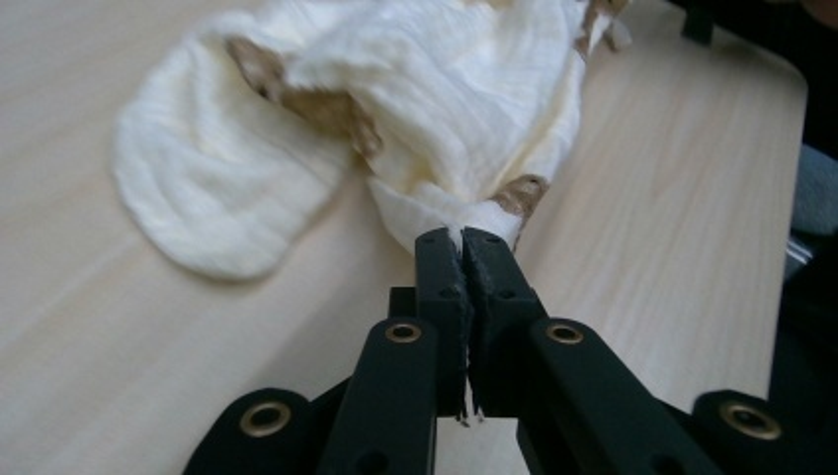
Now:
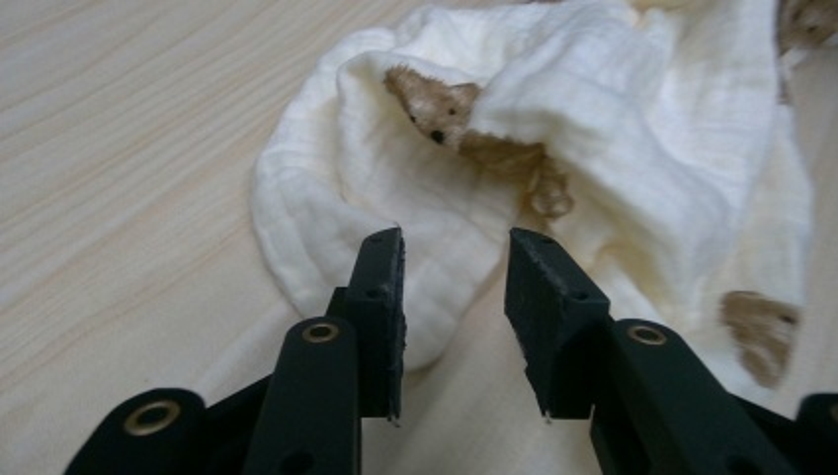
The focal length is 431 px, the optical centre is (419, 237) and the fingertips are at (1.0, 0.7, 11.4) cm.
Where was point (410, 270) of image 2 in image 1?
[250, 204]
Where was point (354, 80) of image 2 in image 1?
[204, 49]
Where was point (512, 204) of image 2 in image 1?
[345, 155]
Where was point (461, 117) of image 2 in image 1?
[280, 75]
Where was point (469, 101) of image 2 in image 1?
[288, 60]
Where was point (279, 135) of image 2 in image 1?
[139, 96]
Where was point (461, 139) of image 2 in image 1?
[280, 92]
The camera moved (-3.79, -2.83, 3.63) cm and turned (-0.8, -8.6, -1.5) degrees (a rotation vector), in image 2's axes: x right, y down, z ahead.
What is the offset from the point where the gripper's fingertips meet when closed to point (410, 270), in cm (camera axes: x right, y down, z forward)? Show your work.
Match in image 1: (250, 204)
Lens distortion: small
Without the rotation = (250, 204) rotated by (0.8, 8.6, 1.5) degrees = (322, 196)
Disparity in x = 322 − 410 = -88 px
Pixels from centre = 322 − 419 = -97 px
Depth = (focal length × move right − pixels from centre × move ahead) ÷ disparity = (431 × (-3.79) − (-97) × 3.63) ÷ (-88) = (-1633.49 − (-352.11)) ÷ (-88) = -1281.38 ÷ (-88) = 14.6 cm
Right of the camera = (x − centre x) × depth ÷ focal length = (410 − 419) × 14.6 ÷ 431 = -0.3 cm
Down from the camera = (y − centre y) × depth ÷ focal length = (270 − 237) × 14.6 ÷ 431 = 1.1 cm
From the fingertips = (right, down, depth) − fingertips = (-0.3, 1.1, 14.6) − (1.0, 0.7, 11.4) = (-1.3, 0.4, 3.2) cm
Between the fingers? no
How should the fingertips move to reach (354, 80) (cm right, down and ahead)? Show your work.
Match in image 1: (204, 49)
Lens distortion: small
Without the rotation = (204, 49) rotated by (0.8, 8.6, 1.5) degrees = (283, 49)
Disparity in x = 283 − 354 = -71 px
Pixels from centre = 283 − 419 = -136 px
Depth = (focal length × move right − pixels from centre × move ahead) ÷ disparity = (431 × (-3.79) − (-136) × 3.63) ÷ (-71) = (-1633.49 − (-493.68)) ÷ (-71) = -1139.81 ÷ (-71) = 16.1 cm
Right of the camera = (x − centre x) × depth ÷ focal length = (354 − 419) × 16.1 ÷ 431 = -2.4 cm
Down from the camera = (y − centre y) × depth ÷ focal length = (80 − 237) × 16.1 ÷ 431 = -5.9 cm
From the fingertips = (right, down, depth) − fingertips = (-2.4, -5.9, 16.1) − (1.0, 0.7, 11.4) = (-3.4, -6.6, 4.7) cm
Between the fingers? no
